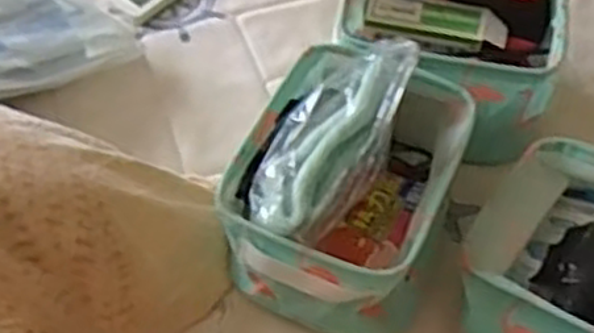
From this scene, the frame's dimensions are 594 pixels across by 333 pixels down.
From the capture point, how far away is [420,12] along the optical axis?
2.864ft

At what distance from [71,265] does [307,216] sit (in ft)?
0.594

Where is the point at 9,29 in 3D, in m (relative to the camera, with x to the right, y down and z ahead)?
(-0.280, -0.133, 0.880)

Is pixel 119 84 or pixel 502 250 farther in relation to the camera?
pixel 119 84

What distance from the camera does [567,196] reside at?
79.2cm

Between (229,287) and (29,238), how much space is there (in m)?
0.183

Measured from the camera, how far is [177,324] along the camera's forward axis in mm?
739

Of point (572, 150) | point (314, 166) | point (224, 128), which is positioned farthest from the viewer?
point (224, 128)

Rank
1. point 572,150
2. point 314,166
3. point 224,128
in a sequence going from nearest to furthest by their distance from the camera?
point 314,166, point 572,150, point 224,128

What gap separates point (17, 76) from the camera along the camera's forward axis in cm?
83.8

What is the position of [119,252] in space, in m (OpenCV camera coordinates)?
(-0.139, 0.067, 0.703)

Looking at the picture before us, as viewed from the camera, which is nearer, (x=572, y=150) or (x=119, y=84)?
(x=572, y=150)

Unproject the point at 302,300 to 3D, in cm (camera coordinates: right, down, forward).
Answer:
(0.4, 10.5, 70.4)

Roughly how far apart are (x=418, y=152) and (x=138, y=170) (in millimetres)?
252

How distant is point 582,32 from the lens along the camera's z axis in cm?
96.7

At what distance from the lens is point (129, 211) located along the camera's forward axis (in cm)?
71.6

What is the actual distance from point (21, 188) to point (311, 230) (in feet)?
0.726

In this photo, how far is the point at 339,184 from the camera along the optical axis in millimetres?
667

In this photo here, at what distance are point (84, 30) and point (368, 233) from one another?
14.20 inches

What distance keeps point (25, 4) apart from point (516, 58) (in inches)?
19.34

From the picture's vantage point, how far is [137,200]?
72.4cm

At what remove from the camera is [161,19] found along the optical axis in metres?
0.976
